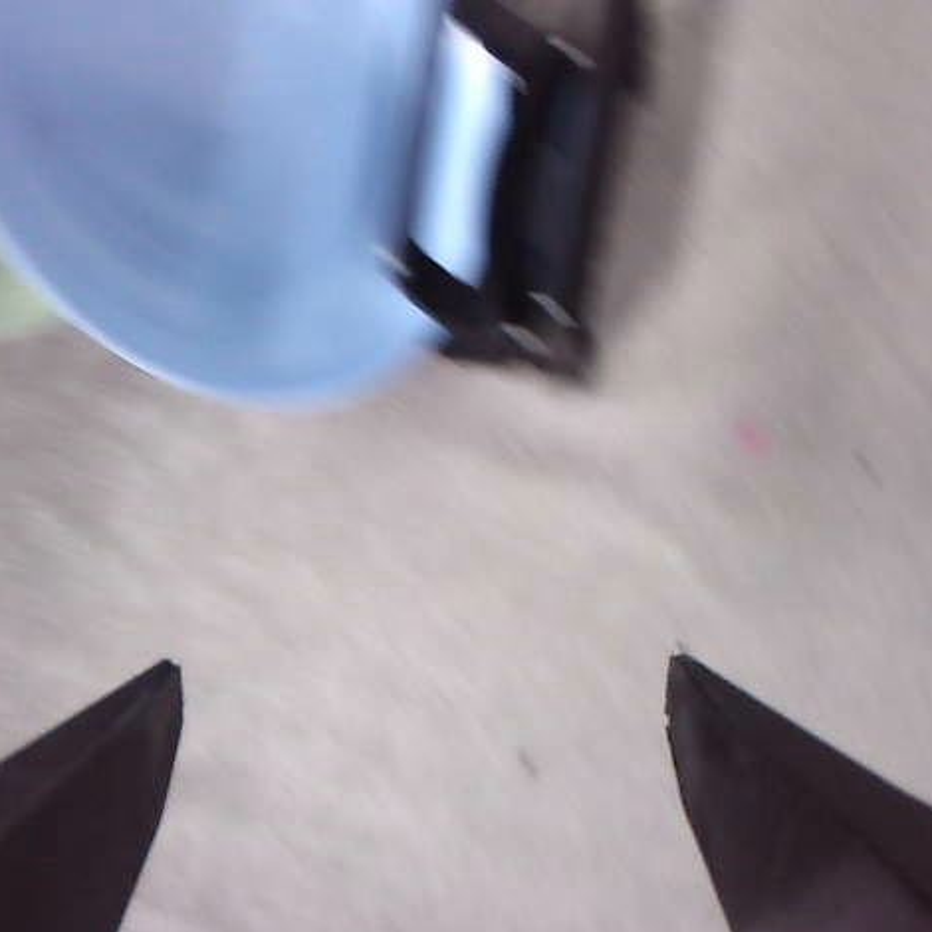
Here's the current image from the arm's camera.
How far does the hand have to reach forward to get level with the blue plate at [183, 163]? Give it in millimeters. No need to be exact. 203 mm
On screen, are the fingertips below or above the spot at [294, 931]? above
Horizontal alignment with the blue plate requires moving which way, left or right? left
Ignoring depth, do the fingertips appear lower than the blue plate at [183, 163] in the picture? yes
